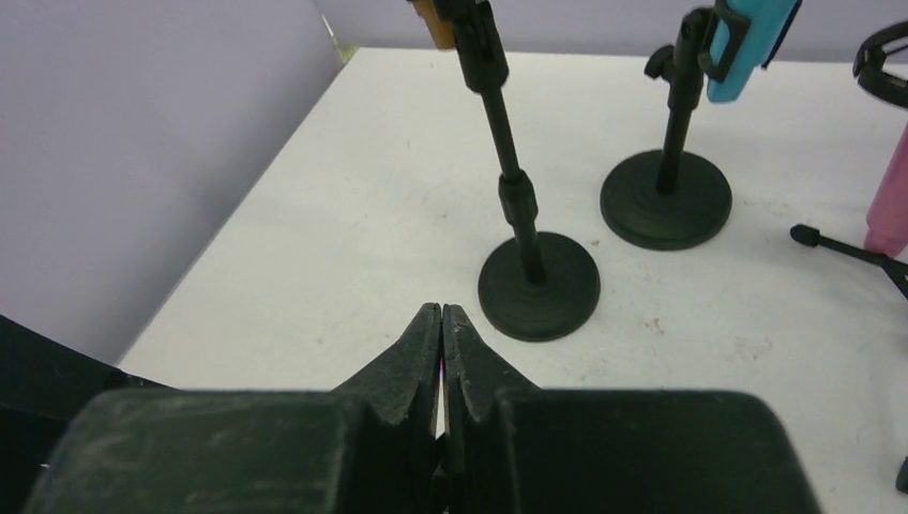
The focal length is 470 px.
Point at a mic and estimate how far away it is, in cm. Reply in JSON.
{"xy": [752, 21], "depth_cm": 24.2}
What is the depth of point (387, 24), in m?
0.70
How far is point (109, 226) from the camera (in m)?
0.52
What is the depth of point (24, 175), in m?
0.45
